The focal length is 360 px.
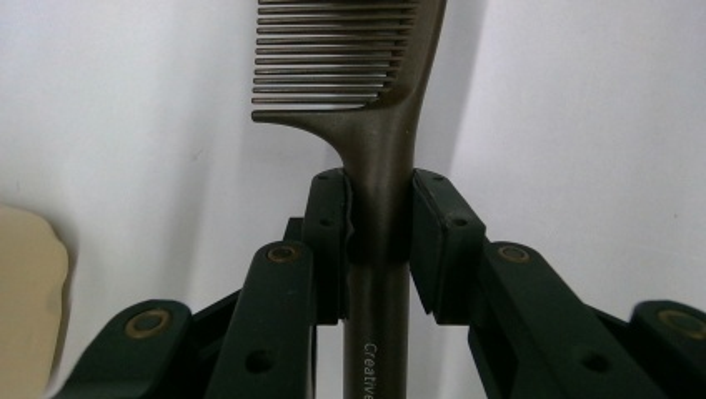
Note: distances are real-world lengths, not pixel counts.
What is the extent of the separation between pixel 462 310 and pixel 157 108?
130mm

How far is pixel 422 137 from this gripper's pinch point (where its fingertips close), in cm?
3.8

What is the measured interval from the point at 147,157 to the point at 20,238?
48mm

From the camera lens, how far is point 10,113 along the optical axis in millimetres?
142

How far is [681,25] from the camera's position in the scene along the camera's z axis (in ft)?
0.42

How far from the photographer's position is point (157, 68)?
138 mm

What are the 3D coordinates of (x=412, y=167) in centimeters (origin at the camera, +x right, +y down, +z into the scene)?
(1.7, -0.9, 10.1)

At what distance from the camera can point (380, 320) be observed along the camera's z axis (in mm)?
94

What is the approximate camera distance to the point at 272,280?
65 mm

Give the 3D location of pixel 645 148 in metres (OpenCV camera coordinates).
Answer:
(0.107, -0.019, 0.131)

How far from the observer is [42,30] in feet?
0.46

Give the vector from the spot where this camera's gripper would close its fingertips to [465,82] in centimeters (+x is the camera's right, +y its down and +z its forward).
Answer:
(3.2, -4.5, 2.1)

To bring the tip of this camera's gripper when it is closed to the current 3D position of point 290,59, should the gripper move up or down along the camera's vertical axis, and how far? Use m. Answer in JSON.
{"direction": "up", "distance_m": 0.040}

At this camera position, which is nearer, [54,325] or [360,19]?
[360,19]

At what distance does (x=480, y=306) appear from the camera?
0.07 meters

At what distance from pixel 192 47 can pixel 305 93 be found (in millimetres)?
69

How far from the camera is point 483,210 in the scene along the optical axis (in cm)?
13.5

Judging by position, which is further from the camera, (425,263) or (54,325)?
(54,325)

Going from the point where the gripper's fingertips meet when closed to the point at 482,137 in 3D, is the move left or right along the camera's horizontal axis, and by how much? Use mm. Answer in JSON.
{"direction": "right", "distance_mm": 38}

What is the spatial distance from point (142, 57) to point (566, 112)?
0.16 meters

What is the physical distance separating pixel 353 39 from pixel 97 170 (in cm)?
11.5

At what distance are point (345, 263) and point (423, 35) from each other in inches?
2.49

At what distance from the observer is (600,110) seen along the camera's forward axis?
0.13 m

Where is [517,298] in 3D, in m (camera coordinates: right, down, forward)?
(0.027, 0.017, 0.060)
